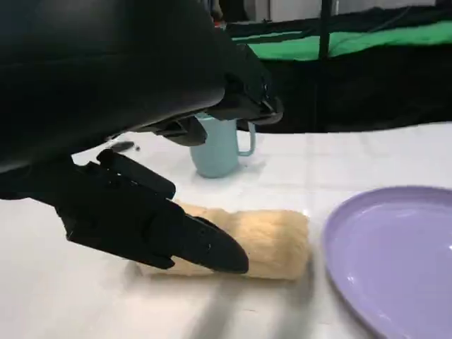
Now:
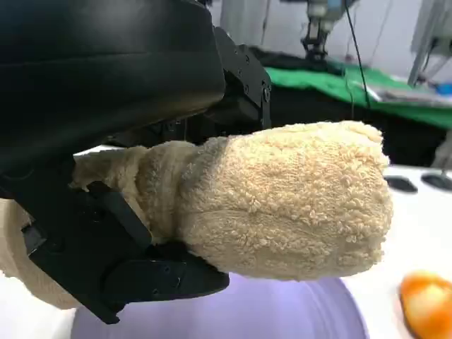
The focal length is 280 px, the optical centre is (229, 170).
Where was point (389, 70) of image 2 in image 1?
out of view
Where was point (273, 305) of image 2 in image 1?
out of view
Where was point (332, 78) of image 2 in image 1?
out of view
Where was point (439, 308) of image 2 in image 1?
out of view
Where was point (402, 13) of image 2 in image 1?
out of view
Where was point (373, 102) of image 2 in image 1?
out of view
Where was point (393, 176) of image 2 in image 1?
out of view
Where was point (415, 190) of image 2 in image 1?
out of view
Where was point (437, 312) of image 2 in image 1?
out of view
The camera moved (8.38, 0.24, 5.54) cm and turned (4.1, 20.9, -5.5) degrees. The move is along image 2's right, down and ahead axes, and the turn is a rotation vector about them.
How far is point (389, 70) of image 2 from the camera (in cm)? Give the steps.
Same point in image 1: out of view, so can't triangulate
Estimated depth ≈ 153.9 cm
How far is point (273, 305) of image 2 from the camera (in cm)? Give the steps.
Same point in image 1: out of view, so can't triangulate
Estimated depth ≈ 22.5 cm
